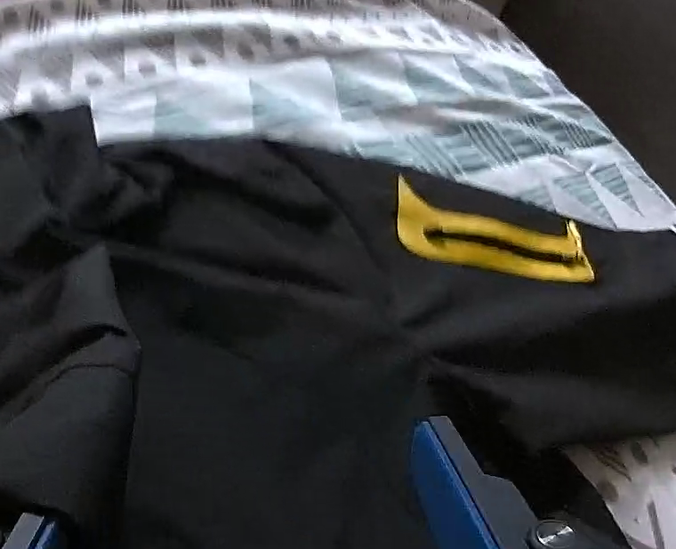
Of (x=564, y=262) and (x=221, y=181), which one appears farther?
(x=564, y=262)

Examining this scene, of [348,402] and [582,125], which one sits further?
[582,125]

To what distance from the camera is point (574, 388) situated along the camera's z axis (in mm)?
312

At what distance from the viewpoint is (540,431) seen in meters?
0.278

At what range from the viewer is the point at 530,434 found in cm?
27.5

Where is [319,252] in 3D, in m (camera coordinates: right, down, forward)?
(-0.011, -0.013, 0.332)

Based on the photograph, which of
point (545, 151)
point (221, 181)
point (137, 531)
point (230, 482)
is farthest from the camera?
point (545, 151)

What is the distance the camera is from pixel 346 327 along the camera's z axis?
0.302m

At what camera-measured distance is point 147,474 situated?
0.730ft

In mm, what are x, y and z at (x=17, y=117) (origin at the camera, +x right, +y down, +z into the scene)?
(-218, -111, 319)

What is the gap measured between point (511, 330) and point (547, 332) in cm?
2.8

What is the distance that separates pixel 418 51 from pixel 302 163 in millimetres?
243

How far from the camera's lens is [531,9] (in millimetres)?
1391

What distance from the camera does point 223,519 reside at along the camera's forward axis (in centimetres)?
22.1

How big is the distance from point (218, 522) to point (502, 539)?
0.179m

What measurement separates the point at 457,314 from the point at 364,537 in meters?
0.151

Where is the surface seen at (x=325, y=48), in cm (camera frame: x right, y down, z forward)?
(-0.7, -20.8, 47.4)

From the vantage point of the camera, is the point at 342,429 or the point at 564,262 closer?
the point at 342,429

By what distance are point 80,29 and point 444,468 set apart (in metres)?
0.456

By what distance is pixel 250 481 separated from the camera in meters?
0.236

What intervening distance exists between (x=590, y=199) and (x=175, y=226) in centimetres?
38.3

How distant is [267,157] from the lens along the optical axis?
36.2 centimetres

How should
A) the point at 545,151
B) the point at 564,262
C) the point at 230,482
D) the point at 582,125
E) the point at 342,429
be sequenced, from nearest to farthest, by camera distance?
the point at 230,482
the point at 342,429
the point at 564,262
the point at 545,151
the point at 582,125
